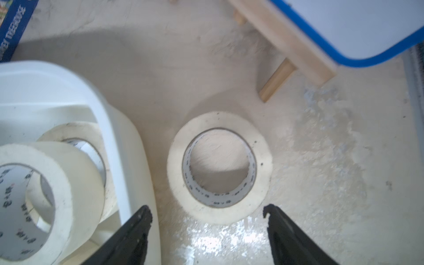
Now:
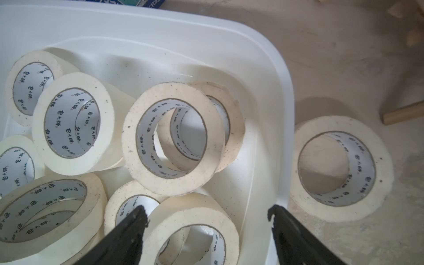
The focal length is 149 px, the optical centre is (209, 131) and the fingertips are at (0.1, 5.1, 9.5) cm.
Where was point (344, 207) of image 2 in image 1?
[238, 203]
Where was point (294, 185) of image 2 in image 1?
[186, 201]
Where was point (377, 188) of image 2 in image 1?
[261, 173]
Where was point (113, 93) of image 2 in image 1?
out of view
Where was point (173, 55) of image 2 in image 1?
[24, 106]
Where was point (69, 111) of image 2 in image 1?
out of view
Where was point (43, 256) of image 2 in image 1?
out of view
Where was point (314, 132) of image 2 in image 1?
[189, 138]
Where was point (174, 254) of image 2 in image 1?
out of view
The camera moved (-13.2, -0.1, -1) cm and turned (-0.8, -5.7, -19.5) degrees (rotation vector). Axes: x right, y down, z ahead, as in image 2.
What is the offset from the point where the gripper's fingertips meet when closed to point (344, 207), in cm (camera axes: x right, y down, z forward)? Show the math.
Same point in image 1: (238, 203)
Lens distortion: small
Corrected for the turn = (238, 203) rotated by (0.8, 5.7, 19.5) degrees = (227, 210)
Disparity in x = 227 - 344 = -117 px
Pixels from centre = 227 - 209 = 18 px
Depth = (focal length * move right - pixels from centre * move ahead) / disparity = (149 * (-13.2) - 18 * (-1)) / (-117) = (-1966.8 - (-18)) / (-117) = -1948.8 / (-117) = 16.7 cm
Right of the camera ~ 15.2 cm
Down from the camera ~ 8.0 cm
Offset = (right, down, depth) - fingertips = (15.2, 8.0, 16.7) - (0.1, 5.1, 9.5) = (15.1, 2.9, 7.2) cm
Is that point where the fingertips would close? no
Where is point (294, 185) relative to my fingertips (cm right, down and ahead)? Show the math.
Same point in image 1: (186, 201)
Lens distortion: small
Corrected for the turn = (186, 201) rotated by (0.8, 5.7, 19.5) degrees = (180, 188)
Disparity in x = 180 - 294 = -114 px
Pixels from centre = 180 - 209 = -29 px
Depth = (focal length * move right - pixels from centre * move ahead) / disparity = (149 * (-13.2) - (-29) * (-1)) / (-114) = (-1966.8 - 29) / (-114) = -1995.8 / (-114) = 17.5 cm
Right of the camera ~ 10.0 cm
Down from the camera ~ 5.9 cm
Offset = (right, down, depth) - fingertips = (10.0, 5.9, 17.5) - (0.1, 5.1, 9.5) = (9.9, 0.8, 8.0) cm
Is that point where the fingertips would close? no
